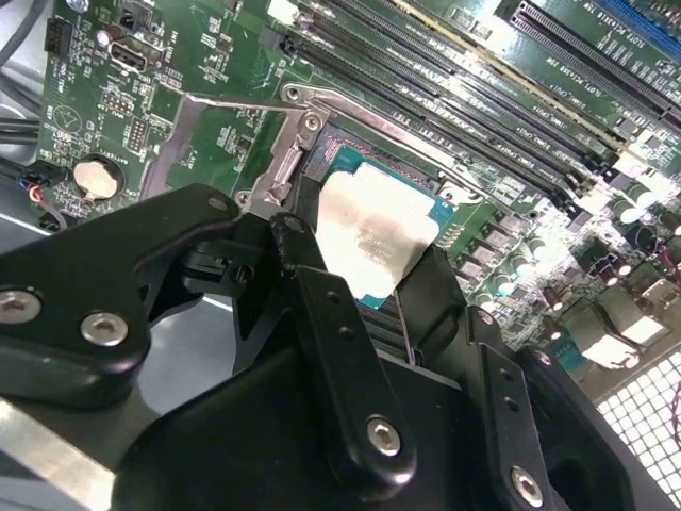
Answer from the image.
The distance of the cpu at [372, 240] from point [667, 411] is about 6.8 in.
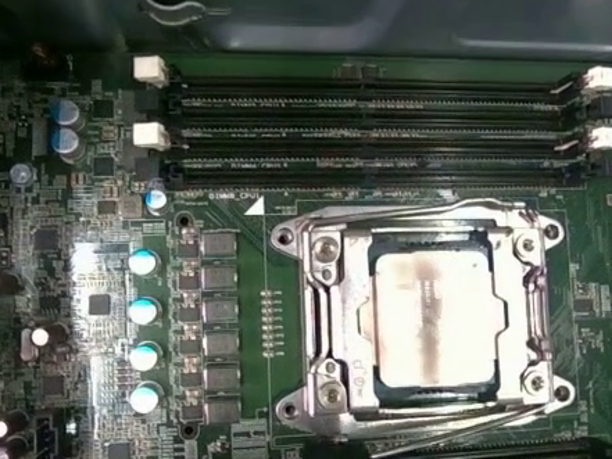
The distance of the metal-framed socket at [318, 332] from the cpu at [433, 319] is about 1.5 in.
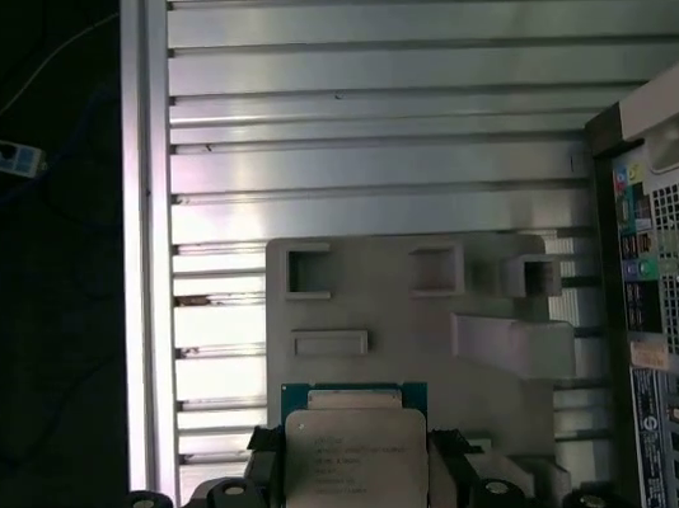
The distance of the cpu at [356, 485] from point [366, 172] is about 11.3 in.
